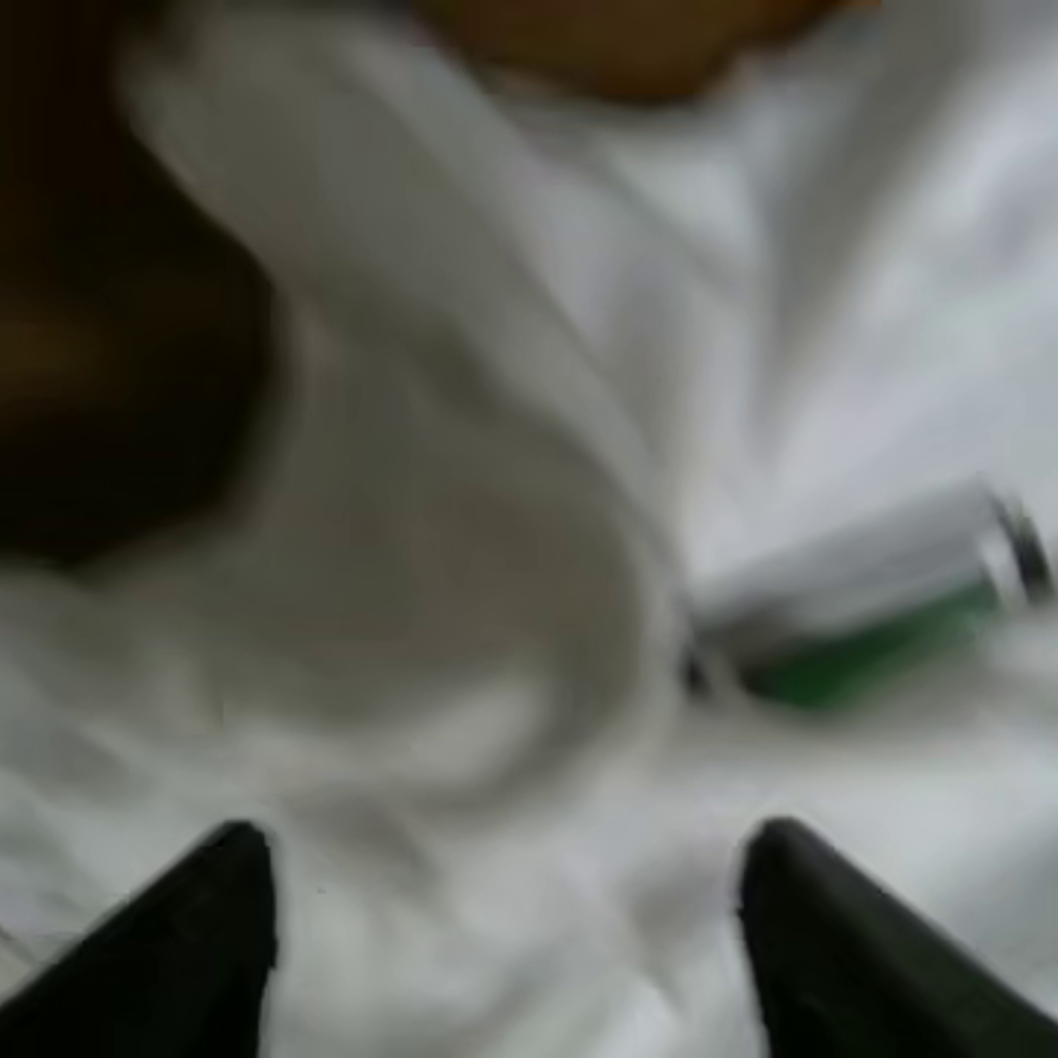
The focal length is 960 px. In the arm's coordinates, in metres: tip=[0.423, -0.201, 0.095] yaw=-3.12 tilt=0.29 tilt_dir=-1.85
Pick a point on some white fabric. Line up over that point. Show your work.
White fabric: at (1018, 251)
Spot straight below the gripper: (464, 608)
Error right in the image ≈ 0.107 m
Error up in the image ≈ 0.072 m
Image right, in the arm's axes = (cos(yaw), sin(yaw)) = (cos(-3.12), sin(-3.12)) = (-1.000, -0.022)
Image up, in the arm's axes = (-sin(yaw), cos(yaw)) = (0.022, -1.000)
Move = error right × image right + error up × image up = 0.107 × (-1.000, -0.022) + 0.072 × (0.022, -1.000) = (-0.105, -0.074) m
Goal = tip + move = (0.423, -0.201) + (-0.105, -0.074) = (0.318, -0.275) m
Length of the move = √((-0.105)² + (-0.074)²) = 0.128 m
Lined up before the move (within 0.02 m)? 0.128 ≥ 0.02, so no
